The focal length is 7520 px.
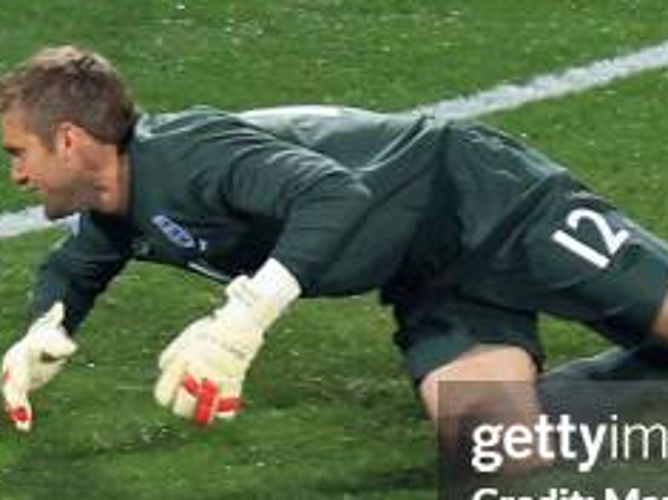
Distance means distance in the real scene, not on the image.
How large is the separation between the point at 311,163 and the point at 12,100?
704mm

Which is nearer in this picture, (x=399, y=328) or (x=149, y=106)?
(x=399, y=328)

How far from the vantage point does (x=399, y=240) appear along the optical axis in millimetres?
16845

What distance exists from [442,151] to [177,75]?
15.7ft

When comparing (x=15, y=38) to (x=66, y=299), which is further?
(x=15, y=38)

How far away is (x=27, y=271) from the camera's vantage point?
780 inches

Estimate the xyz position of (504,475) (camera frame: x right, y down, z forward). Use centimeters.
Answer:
(38, 51, 1694)

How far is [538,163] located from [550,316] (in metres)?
0.86

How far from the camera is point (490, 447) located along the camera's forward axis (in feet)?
55.8

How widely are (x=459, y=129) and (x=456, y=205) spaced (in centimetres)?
19

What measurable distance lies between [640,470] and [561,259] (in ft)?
1.70

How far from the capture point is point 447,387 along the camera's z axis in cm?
1702

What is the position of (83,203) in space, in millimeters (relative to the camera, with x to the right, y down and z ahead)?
(-561, -105, 16872)

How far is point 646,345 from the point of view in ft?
56.5

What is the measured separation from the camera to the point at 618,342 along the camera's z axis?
17379mm

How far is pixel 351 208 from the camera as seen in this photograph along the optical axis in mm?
16251

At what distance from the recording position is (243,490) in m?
17.2

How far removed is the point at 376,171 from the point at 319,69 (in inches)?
200

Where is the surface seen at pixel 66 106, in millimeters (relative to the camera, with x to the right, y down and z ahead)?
(-587, -316, 16529)

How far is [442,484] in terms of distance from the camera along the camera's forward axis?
17.1 meters
